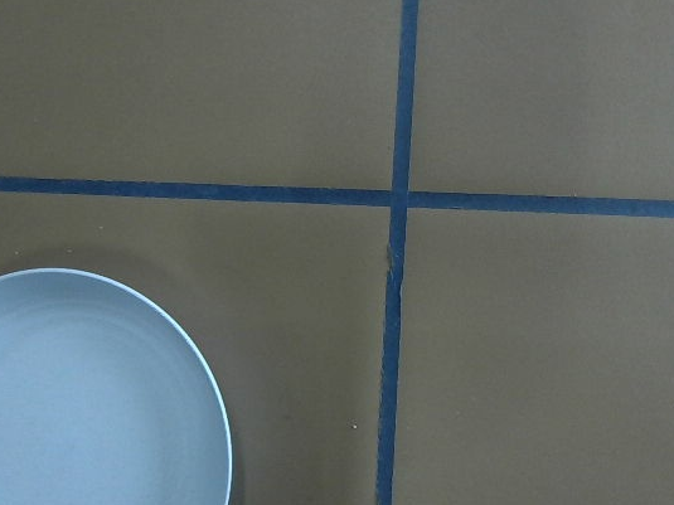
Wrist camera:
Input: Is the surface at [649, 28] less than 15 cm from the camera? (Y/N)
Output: N
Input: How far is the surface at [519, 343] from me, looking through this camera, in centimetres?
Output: roughly 35.1 cm
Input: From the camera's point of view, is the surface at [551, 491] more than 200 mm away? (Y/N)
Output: Y
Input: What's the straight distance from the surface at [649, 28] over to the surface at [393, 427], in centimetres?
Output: roughly 28.7 cm
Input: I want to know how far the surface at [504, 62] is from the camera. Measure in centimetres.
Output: roughly 35.5 cm
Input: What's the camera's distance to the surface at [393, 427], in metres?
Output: roughly 0.360 m
